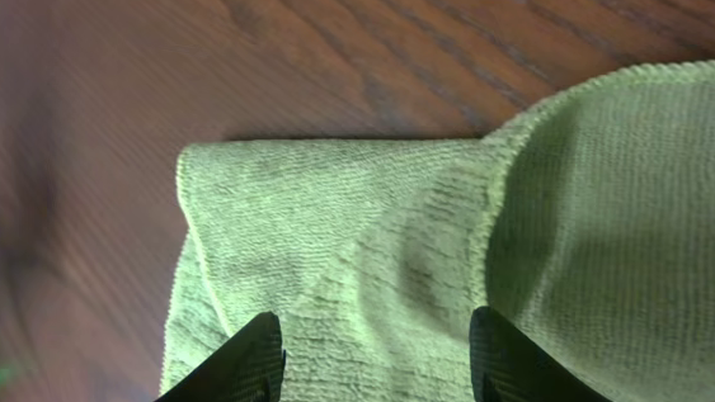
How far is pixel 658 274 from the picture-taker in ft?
0.397

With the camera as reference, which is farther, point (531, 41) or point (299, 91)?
point (299, 91)

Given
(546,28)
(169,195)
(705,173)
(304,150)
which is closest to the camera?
(705,173)

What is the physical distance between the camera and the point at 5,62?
27.5cm

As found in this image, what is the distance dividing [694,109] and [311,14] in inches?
5.55

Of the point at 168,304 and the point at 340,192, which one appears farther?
the point at 168,304

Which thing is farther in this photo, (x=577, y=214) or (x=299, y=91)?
(x=299, y=91)

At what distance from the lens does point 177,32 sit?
0.208 m

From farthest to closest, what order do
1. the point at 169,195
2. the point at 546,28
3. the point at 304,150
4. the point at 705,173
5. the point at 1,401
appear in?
the point at 1,401 → the point at 169,195 → the point at 304,150 → the point at 546,28 → the point at 705,173

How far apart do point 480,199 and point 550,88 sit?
0.045m

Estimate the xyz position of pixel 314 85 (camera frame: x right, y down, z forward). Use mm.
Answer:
(-18, -49, 175)

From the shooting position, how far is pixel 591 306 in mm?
129

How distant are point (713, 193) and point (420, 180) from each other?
85 mm

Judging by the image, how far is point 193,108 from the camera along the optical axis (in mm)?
204

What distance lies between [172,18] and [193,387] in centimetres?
20.2

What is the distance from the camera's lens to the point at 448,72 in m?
0.150

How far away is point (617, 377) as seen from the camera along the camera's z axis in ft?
0.417

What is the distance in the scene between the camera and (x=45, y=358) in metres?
0.267

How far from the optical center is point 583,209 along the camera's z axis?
128mm

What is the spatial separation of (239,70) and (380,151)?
0.085 m

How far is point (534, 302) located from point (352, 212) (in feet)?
0.232

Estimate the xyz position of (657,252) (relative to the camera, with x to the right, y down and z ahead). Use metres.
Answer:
(0.090, 0.016, 0.121)

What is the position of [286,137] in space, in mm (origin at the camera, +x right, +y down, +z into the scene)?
(-31, -28, 182)
